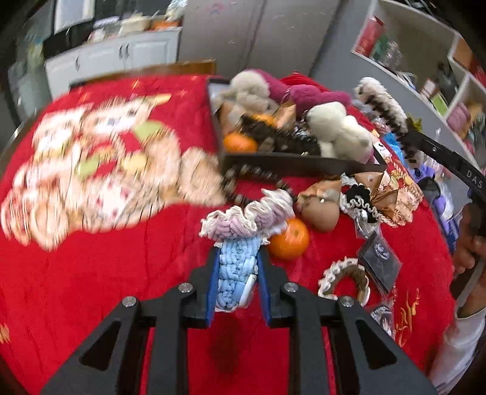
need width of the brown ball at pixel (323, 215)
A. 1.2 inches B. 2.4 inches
A.
